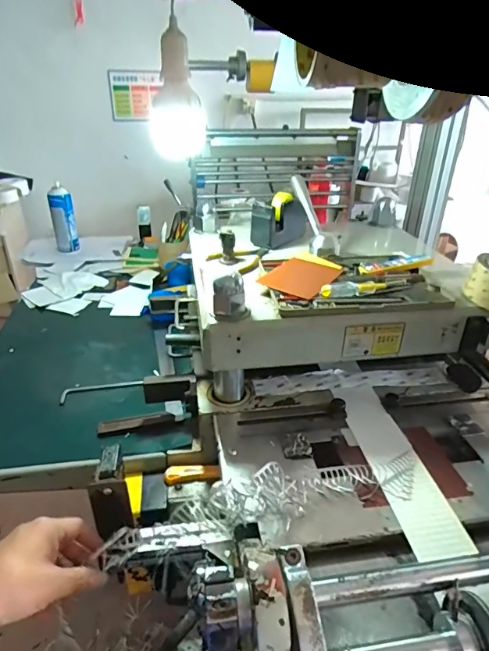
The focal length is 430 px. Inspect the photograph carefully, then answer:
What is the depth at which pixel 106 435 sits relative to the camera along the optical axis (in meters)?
0.68

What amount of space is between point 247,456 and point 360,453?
146mm

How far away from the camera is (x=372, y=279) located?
2.131ft

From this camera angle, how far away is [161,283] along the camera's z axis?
45.93 inches

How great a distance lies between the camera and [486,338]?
0.62 metres

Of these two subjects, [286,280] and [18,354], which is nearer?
[286,280]

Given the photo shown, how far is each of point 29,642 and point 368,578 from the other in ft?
4.60

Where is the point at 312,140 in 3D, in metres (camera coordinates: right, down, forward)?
(0.179, -0.484, 1.138)

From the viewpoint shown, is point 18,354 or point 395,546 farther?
point 18,354

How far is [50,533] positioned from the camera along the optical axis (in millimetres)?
406

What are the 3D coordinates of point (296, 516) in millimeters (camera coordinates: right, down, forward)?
(56, 204, 465)

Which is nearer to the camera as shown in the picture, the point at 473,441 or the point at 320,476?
the point at 320,476

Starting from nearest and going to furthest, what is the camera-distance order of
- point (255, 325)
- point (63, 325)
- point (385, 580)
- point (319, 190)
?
point (385, 580), point (255, 325), point (63, 325), point (319, 190)

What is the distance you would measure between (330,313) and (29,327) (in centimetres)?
74.6

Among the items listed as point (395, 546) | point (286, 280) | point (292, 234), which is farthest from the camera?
point (292, 234)

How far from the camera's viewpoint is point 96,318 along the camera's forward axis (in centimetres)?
104.0

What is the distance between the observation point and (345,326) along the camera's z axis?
58.7 cm

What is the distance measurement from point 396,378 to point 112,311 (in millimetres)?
678

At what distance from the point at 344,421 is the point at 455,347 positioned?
0.20m

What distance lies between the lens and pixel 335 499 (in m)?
0.49

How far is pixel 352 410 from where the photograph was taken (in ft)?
2.04

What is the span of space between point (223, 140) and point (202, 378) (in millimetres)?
686

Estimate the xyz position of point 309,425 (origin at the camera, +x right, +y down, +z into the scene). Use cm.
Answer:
(9.0, 13.8, 60.1)
